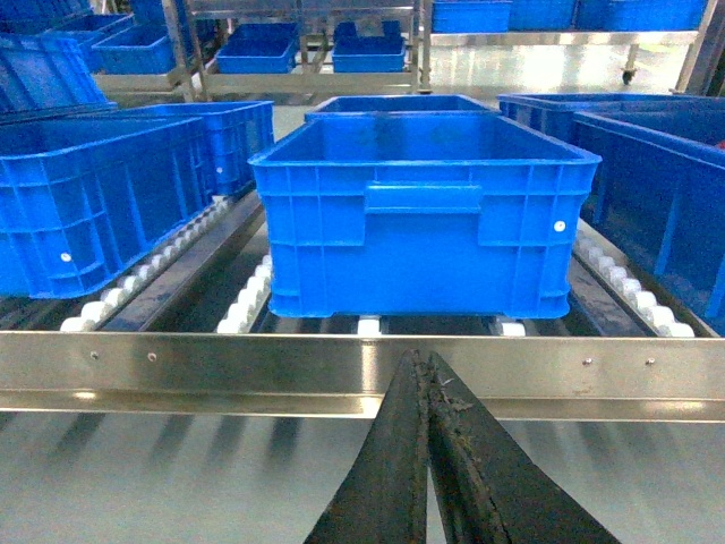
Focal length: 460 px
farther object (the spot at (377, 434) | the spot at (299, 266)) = spot at (299, 266)
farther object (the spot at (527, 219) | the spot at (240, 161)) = spot at (240, 161)
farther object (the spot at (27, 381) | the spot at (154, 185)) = spot at (154, 185)
